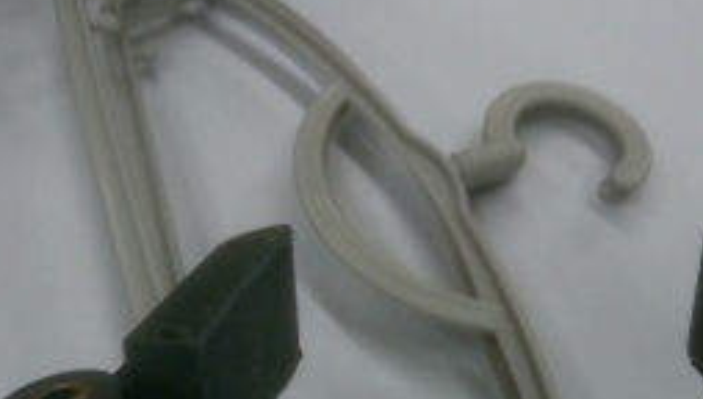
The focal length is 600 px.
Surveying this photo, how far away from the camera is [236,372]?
7.7 centimetres

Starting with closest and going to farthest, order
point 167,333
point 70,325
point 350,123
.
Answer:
point 167,333
point 70,325
point 350,123

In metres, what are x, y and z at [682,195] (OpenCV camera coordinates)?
(0.126, -0.002, 0.214)

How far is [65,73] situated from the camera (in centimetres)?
27.8

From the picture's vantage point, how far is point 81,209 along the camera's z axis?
22.9 cm

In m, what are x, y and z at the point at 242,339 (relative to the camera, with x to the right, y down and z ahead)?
(-0.014, 0.018, 0.080)

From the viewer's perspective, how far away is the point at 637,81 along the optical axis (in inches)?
10.13

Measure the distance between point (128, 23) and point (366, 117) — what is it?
0.407ft

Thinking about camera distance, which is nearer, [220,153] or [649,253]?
[649,253]

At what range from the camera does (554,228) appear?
20.9 cm

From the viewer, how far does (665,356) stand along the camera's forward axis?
0.572 feet

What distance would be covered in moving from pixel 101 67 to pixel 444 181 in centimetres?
15.4

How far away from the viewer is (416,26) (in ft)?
0.952

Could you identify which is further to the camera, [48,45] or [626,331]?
[48,45]

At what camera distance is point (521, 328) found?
0.557 feet

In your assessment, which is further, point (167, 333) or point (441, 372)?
point (441, 372)

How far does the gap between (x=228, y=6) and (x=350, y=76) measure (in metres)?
0.088

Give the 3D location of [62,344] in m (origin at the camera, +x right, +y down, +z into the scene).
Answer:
(-0.087, 0.045, 0.195)

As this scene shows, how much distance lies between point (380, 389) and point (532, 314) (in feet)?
0.179

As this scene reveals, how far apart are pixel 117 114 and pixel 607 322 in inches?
7.94

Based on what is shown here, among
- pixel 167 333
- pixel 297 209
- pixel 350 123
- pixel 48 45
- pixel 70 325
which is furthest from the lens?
pixel 48 45

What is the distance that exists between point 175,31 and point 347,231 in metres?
0.150

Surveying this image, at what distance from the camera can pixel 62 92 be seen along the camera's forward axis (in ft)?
0.886
